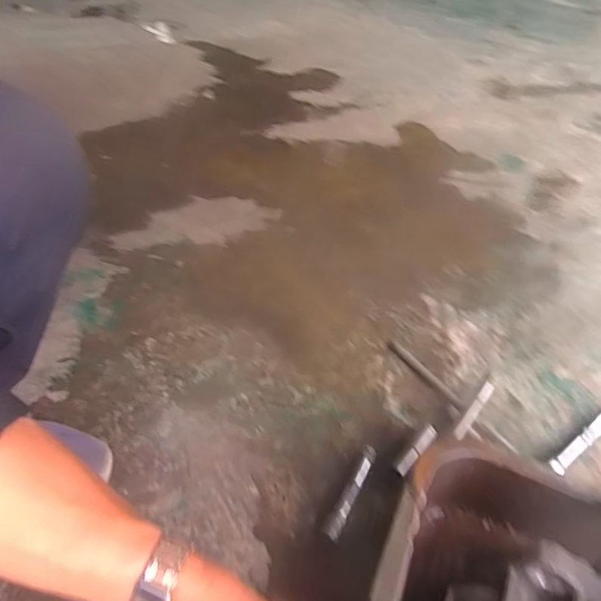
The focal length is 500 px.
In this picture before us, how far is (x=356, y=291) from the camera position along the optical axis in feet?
2.762

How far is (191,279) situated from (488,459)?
0.524 meters

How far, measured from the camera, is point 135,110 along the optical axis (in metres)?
1.306

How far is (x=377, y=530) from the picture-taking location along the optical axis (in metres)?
0.526

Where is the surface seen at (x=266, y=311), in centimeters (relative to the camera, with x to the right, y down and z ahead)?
(-5.3, 1.7, 79.8)

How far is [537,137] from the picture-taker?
53.12 inches

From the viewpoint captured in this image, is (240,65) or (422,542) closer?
(422,542)

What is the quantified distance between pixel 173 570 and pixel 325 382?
0.431m

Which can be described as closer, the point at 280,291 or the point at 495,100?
the point at 280,291

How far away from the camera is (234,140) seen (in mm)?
1244

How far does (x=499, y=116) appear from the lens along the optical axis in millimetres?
1480

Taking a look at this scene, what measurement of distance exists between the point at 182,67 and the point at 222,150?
0.557 meters

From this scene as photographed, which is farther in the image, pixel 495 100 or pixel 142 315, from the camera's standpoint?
pixel 495 100

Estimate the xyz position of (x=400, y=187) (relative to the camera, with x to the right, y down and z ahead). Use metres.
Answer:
(0.222, -0.251, 1.119)

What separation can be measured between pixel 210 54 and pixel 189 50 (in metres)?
0.078

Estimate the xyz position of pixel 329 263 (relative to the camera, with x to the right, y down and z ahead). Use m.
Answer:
(0.051, -0.065, 0.891)

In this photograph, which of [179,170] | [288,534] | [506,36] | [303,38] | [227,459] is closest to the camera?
[288,534]

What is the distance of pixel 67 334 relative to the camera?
0.719 meters

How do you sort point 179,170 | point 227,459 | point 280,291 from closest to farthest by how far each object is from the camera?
point 227,459
point 280,291
point 179,170

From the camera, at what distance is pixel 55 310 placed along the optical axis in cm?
74.6

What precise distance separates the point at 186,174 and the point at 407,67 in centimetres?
106.1

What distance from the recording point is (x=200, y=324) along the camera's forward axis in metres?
0.754

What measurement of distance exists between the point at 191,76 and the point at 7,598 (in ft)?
4.632
